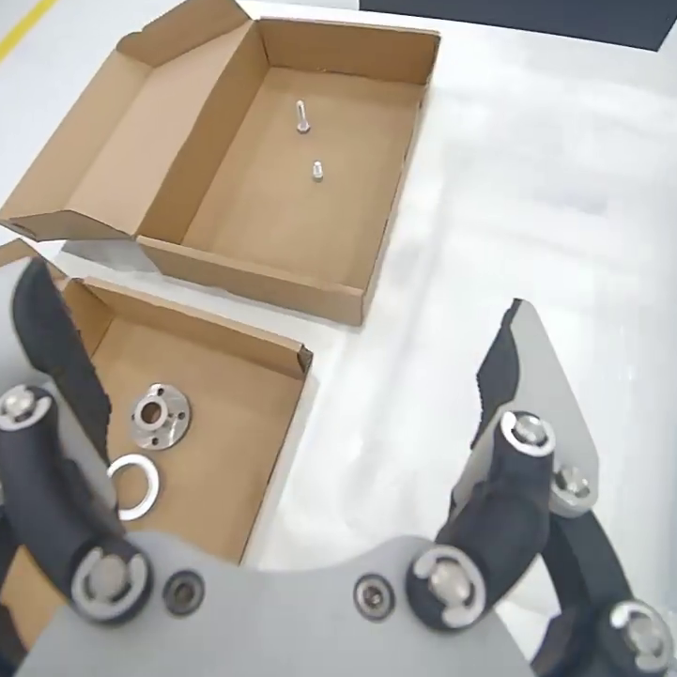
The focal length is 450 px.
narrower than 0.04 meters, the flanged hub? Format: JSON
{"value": false}
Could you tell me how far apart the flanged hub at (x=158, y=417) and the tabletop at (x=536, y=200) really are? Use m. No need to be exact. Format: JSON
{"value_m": 0.41}
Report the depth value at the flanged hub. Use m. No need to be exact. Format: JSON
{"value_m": 0.39}
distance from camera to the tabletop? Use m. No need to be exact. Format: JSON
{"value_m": 0.44}
